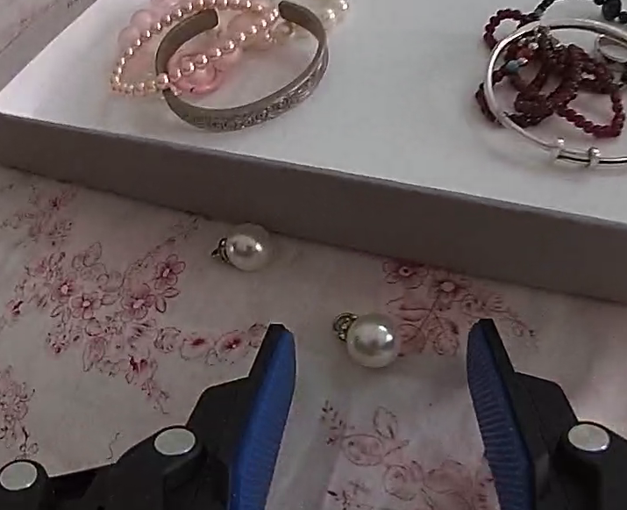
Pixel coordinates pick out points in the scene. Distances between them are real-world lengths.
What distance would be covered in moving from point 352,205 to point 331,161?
0.045 meters

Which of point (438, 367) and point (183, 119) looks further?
point (183, 119)

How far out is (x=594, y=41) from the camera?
0.611 ft

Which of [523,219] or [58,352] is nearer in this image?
[523,219]

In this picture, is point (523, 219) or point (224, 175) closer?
point (523, 219)

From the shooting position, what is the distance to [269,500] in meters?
0.116

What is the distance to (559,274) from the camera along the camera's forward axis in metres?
0.123

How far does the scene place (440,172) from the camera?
0.531ft

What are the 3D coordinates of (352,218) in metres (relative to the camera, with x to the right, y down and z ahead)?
(0.010, -0.009, 0.135)

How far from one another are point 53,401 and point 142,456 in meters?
0.079

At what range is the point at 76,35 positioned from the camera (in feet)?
0.763

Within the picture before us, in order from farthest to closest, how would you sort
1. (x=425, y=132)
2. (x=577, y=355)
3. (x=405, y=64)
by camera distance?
(x=405, y=64) > (x=425, y=132) > (x=577, y=355)

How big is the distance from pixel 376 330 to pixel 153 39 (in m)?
0.156

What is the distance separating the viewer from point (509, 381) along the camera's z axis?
9.2 cm

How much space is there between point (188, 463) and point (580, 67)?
6.70 inches

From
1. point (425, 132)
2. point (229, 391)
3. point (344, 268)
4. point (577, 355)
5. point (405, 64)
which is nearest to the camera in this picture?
point (229, 391)

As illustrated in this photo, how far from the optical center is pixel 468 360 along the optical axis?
11.9cm

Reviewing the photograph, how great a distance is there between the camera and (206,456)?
82 mm

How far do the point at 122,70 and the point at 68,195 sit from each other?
2.20 inches

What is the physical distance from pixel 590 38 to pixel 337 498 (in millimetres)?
193

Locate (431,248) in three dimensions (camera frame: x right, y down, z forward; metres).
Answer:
(0.029, -0.001, 0.134)

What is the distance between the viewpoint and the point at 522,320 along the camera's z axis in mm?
130

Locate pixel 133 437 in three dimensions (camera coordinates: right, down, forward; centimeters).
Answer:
(-4.7, 4.8, 13.0)
